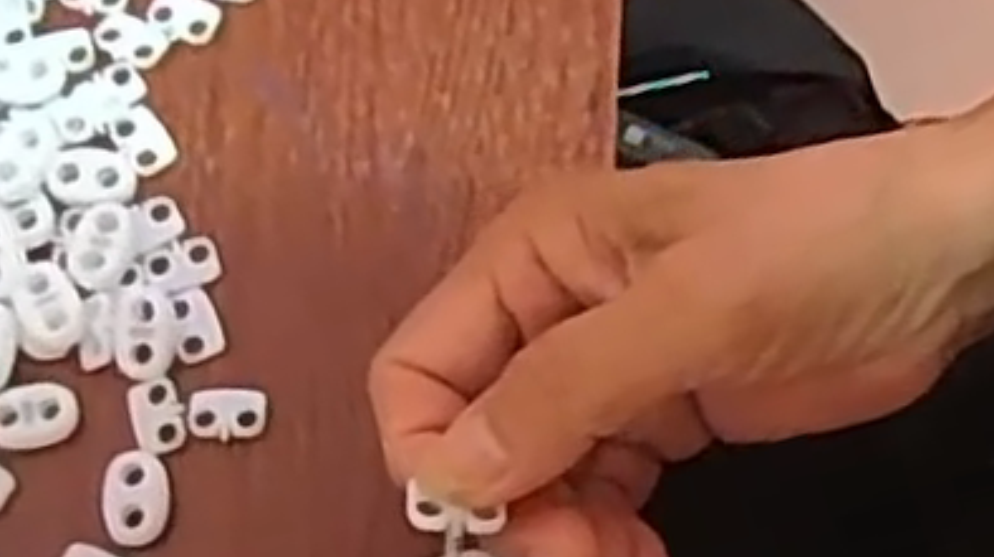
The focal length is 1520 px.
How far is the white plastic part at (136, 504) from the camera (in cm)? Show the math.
Opposite edges: (136, 450), (136, 548)
Actual span ≈ 2.3 cm
Span in pixels = 548 - 450 = 98 px
Depth = focal length * actual span / span in pixels = 1520 * 2.3 / 98 = 35.7 cm
